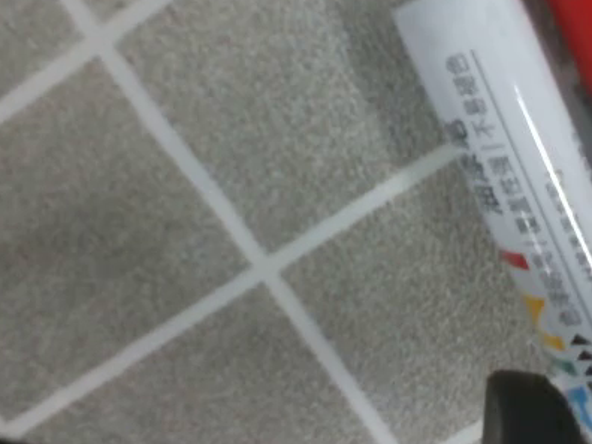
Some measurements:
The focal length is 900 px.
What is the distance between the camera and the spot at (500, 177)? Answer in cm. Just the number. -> 11.2
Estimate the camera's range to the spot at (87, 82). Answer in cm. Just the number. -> 12.0
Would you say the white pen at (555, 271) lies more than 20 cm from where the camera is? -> No.
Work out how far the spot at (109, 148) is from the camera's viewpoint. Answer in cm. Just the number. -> 12.3
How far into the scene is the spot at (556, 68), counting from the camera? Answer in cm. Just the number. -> 11.7
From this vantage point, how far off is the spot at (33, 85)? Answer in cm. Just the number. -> 12.1
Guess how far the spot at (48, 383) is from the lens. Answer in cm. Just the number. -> 13.1
